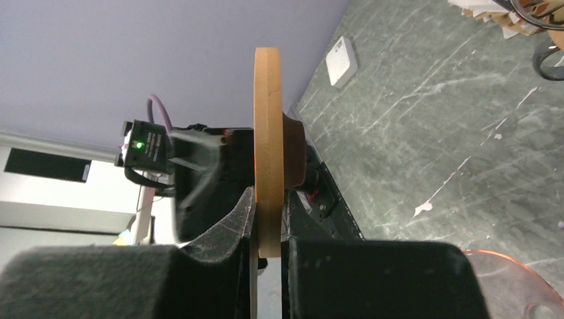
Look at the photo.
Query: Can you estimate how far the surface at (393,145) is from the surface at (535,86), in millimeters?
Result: Just about 203 millimetres.
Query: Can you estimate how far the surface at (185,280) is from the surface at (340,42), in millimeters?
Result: Just about 703 millimetres.
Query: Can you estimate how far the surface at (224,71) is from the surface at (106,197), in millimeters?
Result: Just about 1920 millimetres.
